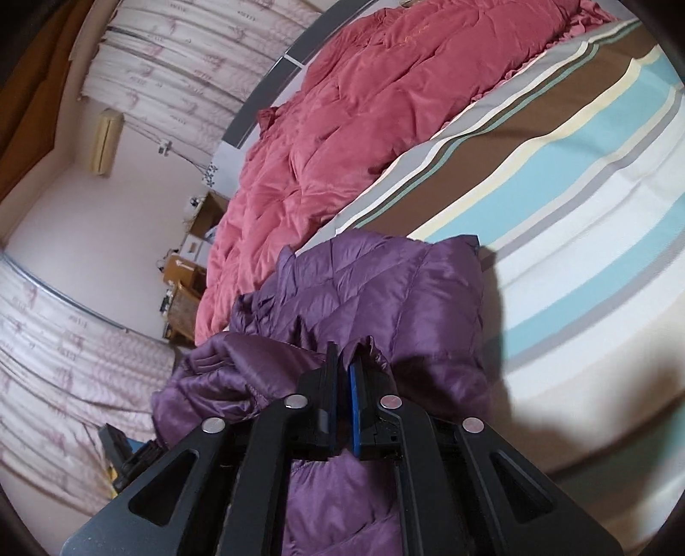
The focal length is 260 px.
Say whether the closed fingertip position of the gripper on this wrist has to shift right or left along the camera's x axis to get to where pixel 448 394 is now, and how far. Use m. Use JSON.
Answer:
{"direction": "right", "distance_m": 0.048}

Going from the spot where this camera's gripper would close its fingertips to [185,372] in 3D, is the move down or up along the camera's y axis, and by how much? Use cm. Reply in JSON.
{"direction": "down", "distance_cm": 4.1}

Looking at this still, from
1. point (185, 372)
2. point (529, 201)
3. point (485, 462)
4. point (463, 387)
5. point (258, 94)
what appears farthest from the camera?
point (258, 94)

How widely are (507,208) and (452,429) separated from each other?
6.41 inches

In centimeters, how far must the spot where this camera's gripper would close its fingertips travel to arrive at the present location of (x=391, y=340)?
3.2

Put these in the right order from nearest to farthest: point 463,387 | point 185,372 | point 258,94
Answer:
point 463,387
point 185,372
point 258,94

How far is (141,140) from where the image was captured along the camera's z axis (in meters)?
1.748

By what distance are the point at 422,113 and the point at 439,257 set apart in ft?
1.176

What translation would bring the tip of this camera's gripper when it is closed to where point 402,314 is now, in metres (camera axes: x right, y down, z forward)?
(0.033, -0.020, 0.020)

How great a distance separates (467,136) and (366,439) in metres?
0.260

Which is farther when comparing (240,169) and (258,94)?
(240,169)

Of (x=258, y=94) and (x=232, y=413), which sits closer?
(x=232, y=413)

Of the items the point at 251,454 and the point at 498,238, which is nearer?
the point at 251,454

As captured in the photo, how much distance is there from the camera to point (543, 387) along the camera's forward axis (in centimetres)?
10.7

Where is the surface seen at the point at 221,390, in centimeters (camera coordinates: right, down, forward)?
(-9.1, 7.8, 17.0)

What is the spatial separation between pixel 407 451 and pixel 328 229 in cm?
30.9

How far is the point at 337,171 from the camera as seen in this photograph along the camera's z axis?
44.2 cm

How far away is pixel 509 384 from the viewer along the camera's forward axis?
0.124 metres

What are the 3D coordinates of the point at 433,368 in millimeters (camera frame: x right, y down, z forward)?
(43, 40, 118)

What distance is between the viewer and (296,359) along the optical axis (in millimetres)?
159

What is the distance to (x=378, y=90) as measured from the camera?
464 millimetres

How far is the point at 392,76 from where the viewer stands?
450 mm

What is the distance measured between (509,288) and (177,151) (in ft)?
9.337

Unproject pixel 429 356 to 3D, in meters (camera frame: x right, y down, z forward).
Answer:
(0.042, 0.035, 0.122)

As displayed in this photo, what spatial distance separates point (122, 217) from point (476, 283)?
10.044 ft

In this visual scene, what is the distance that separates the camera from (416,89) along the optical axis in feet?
1.252

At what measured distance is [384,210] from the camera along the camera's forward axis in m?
0.269
